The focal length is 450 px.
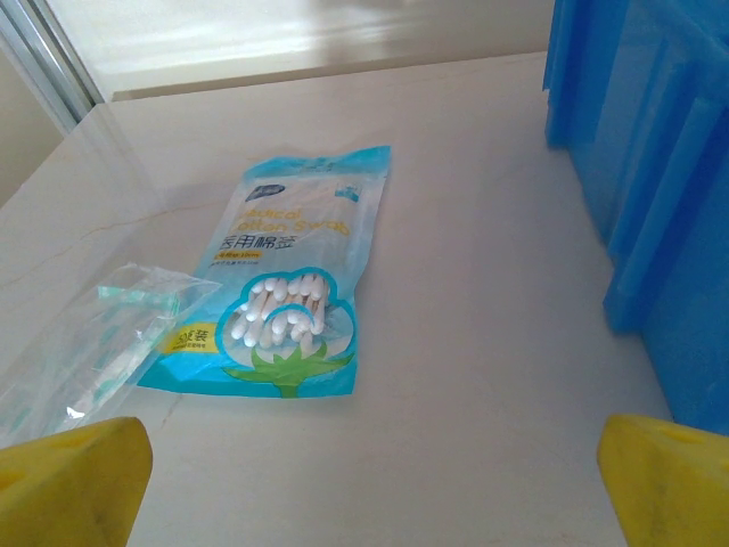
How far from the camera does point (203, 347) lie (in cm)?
18.6

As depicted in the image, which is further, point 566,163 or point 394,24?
point 394,24

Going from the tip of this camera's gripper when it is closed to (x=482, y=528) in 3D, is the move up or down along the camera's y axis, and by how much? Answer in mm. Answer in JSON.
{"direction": "down", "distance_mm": 46}

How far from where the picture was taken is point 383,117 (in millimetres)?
323

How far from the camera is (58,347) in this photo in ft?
0.680

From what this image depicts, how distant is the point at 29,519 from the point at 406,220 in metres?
0.204

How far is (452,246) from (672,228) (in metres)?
0.106

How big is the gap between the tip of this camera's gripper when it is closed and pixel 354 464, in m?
0.074

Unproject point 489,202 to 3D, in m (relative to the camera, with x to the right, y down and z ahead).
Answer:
(0.068, -0.039, 0.245)

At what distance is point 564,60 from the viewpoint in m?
0.228

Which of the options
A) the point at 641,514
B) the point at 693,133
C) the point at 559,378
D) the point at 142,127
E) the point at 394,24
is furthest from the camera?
the point at 394,24

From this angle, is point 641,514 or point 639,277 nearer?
point 641,514

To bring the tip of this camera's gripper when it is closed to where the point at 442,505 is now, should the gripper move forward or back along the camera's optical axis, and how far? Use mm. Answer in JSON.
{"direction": "forward", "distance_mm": 53}

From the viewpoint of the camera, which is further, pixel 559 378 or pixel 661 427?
pixel 559 378

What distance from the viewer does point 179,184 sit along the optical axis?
29.9cm

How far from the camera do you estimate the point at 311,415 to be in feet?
0.572

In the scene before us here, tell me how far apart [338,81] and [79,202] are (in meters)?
0.219

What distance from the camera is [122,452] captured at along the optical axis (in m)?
0.086

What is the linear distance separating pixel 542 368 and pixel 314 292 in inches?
3.89

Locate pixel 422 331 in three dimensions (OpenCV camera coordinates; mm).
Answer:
(25, 25, 194)

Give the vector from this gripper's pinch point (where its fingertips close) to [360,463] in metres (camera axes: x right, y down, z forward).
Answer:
(-0.003, 0.033, 0.066)

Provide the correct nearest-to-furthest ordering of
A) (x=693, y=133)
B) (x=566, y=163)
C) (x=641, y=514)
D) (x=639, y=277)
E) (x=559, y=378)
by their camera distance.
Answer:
(x=641, y=514) → (x=693, y=133) → (x=639, y=277) → (x=559, y=378) → (x=566, y=163)

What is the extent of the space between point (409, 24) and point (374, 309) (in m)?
0.297

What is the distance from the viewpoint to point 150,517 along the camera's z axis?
15.6cm

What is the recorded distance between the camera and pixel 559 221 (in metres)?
0.229

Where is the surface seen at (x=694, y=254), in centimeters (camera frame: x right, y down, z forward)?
(9.5, -0.5, 12.7)

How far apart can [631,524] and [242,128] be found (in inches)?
13.18
